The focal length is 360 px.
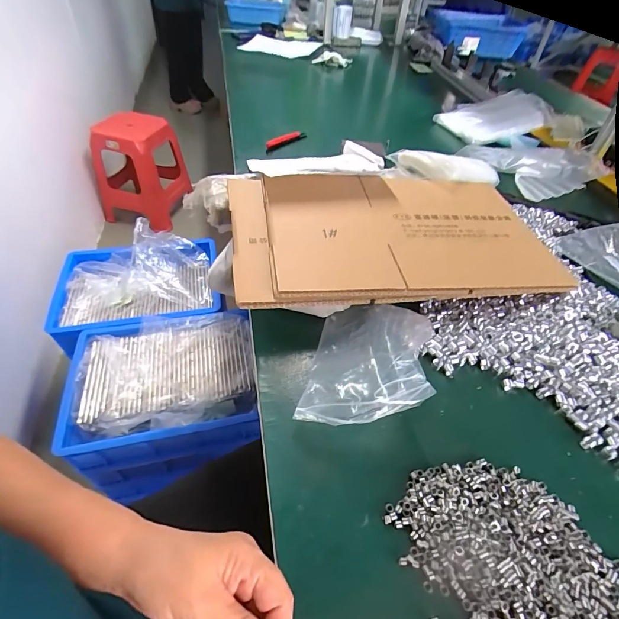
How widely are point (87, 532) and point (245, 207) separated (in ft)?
1.460

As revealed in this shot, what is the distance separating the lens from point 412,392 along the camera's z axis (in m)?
0.362

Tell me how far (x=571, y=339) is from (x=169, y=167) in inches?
85.27

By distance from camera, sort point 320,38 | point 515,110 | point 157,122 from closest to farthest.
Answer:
point 515,110, point 320,38, point 157,122

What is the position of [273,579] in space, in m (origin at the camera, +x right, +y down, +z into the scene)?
(-0.025, 0.187, 0.250)

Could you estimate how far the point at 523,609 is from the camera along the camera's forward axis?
28.6 centimetres

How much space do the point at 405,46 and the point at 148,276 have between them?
138.5 centimetres

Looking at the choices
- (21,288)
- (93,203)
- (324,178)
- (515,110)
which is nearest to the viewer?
(324,178)

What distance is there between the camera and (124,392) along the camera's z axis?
0.769 metres

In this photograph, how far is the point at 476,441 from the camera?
385mm

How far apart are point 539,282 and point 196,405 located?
2.204ft

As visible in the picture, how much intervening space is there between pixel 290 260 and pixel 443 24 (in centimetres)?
132.4

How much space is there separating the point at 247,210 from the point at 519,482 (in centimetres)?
48.8

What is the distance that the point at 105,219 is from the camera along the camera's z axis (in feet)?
6.771

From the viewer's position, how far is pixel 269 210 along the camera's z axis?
0.561 m

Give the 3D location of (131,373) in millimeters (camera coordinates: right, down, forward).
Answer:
(-404, 144, 821)

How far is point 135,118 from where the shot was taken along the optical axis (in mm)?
1817

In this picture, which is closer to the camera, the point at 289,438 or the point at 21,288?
the point at 289,438

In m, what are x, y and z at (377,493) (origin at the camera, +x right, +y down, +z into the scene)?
(0.065, 0.176, 0.347)

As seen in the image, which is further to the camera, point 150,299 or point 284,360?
point 150,299

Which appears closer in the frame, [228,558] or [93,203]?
[228,558]

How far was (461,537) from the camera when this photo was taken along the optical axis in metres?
0.317

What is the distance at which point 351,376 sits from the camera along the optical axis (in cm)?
39.5
